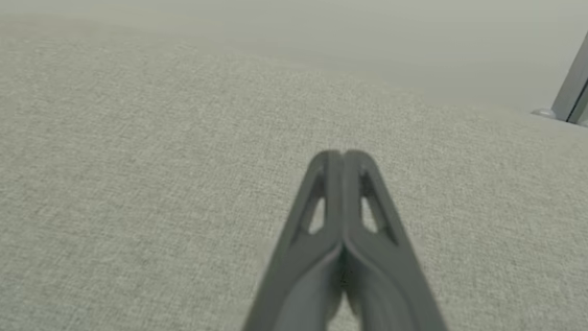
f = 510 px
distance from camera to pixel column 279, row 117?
14.1 inches.

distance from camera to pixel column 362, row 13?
27.8 inches.

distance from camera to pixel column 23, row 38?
17.1 inches.

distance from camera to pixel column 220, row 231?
10.2 inches.

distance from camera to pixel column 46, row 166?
11.4 inches.

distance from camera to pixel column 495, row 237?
10.8 inches.

